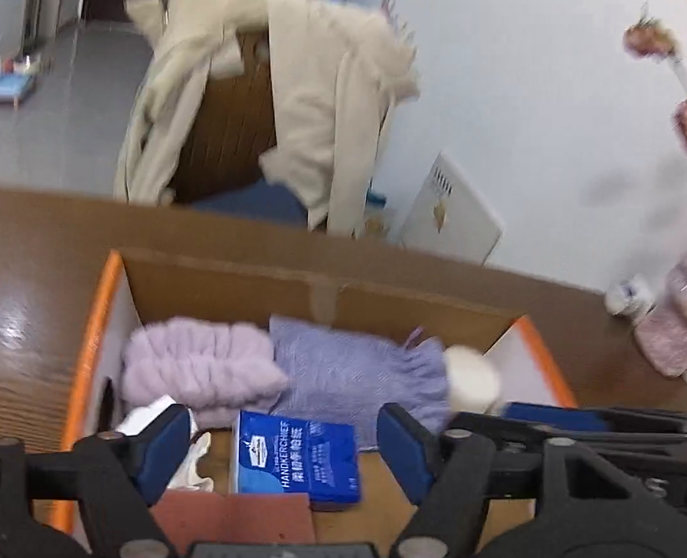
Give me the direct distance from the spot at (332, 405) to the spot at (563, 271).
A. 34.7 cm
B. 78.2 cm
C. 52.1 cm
B
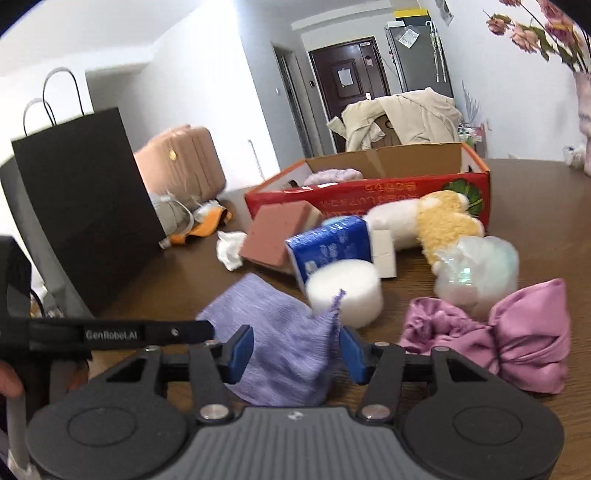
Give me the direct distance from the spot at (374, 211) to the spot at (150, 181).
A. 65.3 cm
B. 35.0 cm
A
